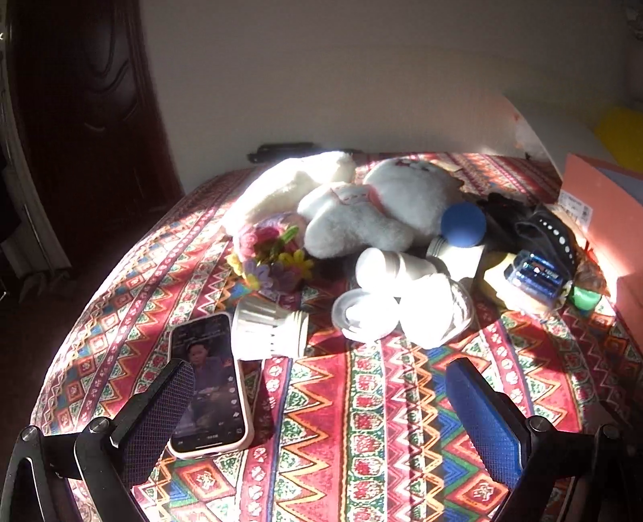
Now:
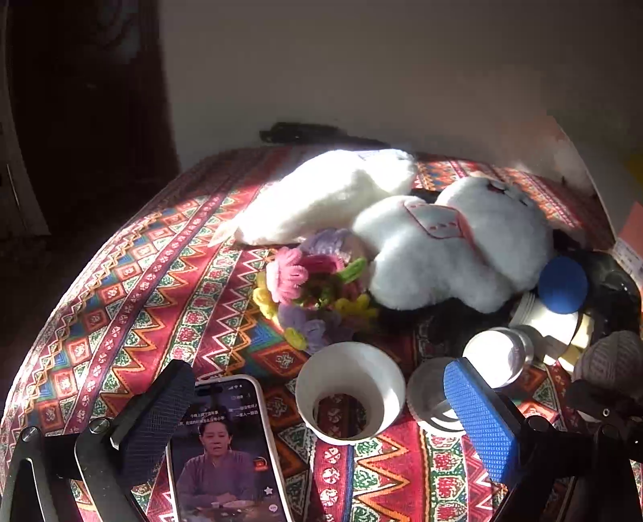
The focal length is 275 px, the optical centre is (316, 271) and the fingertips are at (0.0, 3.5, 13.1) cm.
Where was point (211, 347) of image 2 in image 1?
[203, 301]
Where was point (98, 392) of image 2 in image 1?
[124, 341]
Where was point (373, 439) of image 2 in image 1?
[308, 346]
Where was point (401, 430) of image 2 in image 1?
[331, 341]
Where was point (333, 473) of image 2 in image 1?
[277, 368]
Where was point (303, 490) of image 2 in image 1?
[256, 381]
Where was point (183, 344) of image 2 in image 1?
[184, 303]
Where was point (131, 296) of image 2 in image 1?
[149, 281]
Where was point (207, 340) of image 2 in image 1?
[201, 298]
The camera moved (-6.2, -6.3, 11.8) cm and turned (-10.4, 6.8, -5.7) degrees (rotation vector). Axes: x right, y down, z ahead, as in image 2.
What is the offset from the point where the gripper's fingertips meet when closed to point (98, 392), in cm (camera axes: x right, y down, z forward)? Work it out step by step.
Same point in image 1: (124, 341)
Lens distortion: too large to triangulate
Depth by eye ≈ 16.7 cm
Right of the camera ≈ -18.9 cm
Down from the camera ≈ 10.5 cm
Offset = (right, down, depth) - fingertips = (-18.9, 10.5, 16.7) - (0.0, 3.5, 13.1) = (-18.9, 7.0, 3.6) cm
Would closing now pinch that exact spot? no
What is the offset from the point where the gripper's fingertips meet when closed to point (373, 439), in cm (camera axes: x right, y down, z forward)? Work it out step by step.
Same point in image 1: (308, 346)
Lens distortion: too large to triangulate
Depth by eye ≈ 16.4 cm
Right of the camera ≈ 3.9 cm
Down from the camera ≈ 11.7 cm
Offset = (right, down, depth) - fingertips = (3.9, 11.7, 16.4) - (0.0, 3.5, 13.1) = (3.9, 8.2, 3.3) cm
Would closing now pinch that exact spot? no
